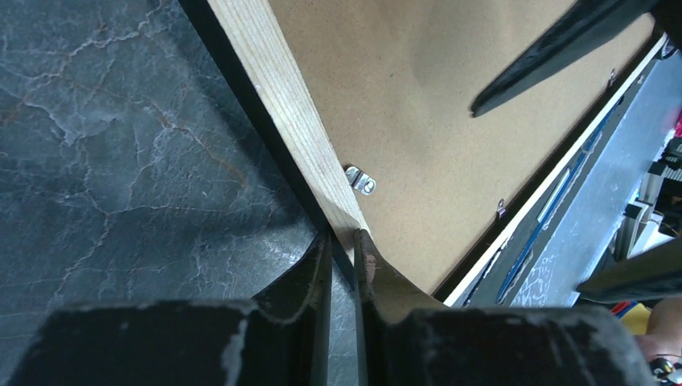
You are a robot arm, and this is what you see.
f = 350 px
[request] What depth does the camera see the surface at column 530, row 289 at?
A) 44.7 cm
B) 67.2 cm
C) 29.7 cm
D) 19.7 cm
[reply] A)
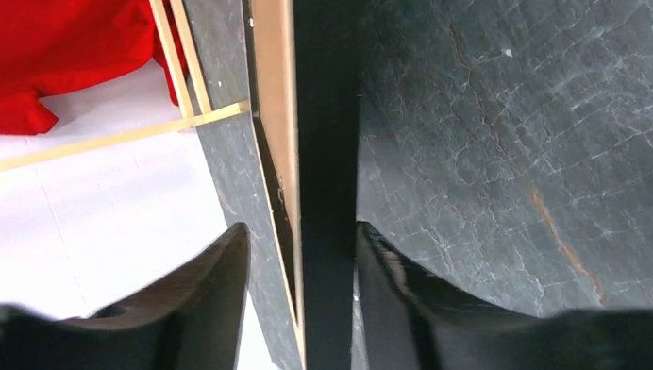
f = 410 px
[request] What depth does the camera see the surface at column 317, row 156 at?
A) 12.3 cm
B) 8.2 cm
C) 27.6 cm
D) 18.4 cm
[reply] A)
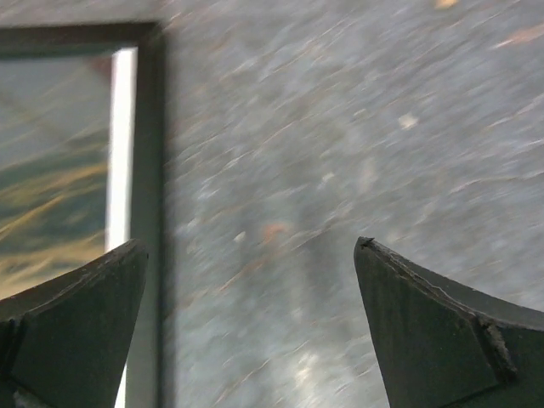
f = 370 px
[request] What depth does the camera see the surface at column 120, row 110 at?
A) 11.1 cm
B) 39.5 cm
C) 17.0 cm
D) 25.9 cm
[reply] D)
